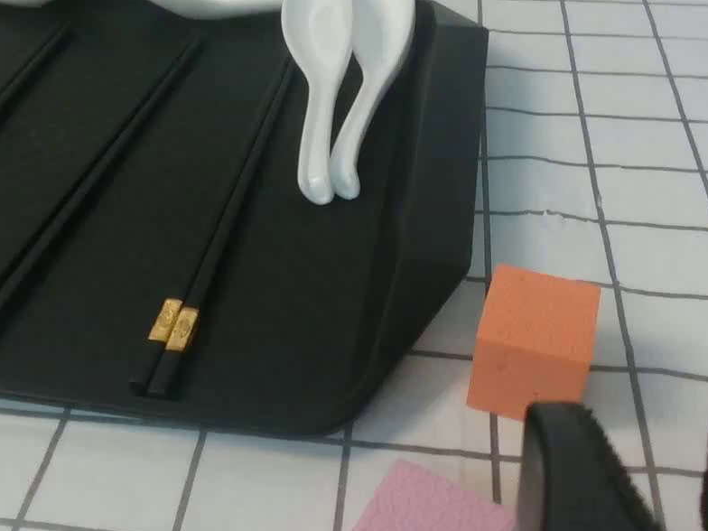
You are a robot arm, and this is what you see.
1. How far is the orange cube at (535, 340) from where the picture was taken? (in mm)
about 256 mm
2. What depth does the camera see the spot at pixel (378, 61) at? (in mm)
about 401 mm
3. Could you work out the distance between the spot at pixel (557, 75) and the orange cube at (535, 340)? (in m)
about 0.233 m
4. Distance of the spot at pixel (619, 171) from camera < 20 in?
yes
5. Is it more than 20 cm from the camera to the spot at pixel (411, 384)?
yes
